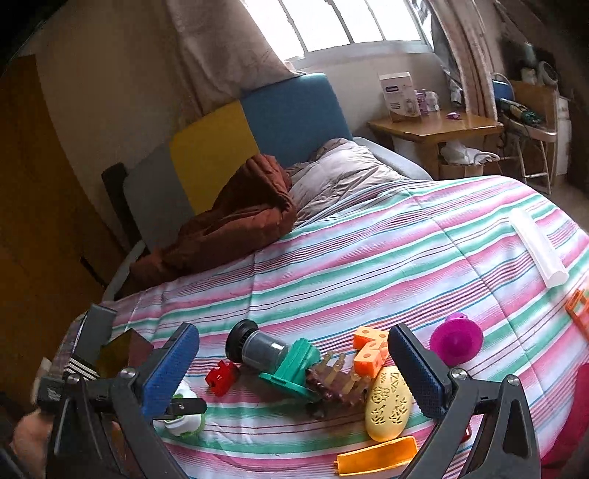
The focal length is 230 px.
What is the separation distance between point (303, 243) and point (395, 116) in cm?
88.5

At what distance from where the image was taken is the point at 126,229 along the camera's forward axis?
107.0 centimetres

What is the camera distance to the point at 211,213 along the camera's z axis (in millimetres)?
647

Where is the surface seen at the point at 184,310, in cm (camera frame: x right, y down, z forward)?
(-20.9, 10.2, 39.0)

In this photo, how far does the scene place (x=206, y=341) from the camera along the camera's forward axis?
31.6 cm

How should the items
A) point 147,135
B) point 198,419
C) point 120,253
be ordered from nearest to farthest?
point 198,419
point 147,135
point 120,253

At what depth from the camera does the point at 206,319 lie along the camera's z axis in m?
0.355

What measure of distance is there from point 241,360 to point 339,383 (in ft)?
0.429

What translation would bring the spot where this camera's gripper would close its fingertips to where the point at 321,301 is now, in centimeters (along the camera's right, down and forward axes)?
(3.7, 2.4, 17.5)

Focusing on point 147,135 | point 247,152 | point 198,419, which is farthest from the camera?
point 147,135

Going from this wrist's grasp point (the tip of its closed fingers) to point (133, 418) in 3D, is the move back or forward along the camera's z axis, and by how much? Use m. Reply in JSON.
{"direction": "back", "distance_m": 0.089}

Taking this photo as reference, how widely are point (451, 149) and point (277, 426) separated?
105.2 centimetres

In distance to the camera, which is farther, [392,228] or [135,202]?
[135,202]

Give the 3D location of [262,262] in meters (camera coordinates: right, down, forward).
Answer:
(-0.057, 0.009, 0.419)

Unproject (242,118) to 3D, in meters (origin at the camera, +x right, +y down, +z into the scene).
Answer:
(-0.208, -0.571, 0.787)

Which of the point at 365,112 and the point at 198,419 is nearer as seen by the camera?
the point at 198,419

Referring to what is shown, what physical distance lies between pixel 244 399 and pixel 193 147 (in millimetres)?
958

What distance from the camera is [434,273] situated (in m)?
0.264

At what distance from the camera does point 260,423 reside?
197 millimetres

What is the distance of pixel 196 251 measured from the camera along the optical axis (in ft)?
1.479

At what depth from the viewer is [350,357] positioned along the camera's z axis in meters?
0.227

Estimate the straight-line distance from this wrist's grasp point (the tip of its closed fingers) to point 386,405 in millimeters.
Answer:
124

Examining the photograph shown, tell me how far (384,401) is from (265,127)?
93.5cm

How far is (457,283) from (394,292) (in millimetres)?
89

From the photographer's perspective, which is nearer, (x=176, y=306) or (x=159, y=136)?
(x=176, y=306)

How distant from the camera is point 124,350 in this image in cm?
33.0

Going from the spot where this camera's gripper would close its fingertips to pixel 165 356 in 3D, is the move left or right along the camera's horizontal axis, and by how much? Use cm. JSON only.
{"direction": "left", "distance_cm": 5.3}
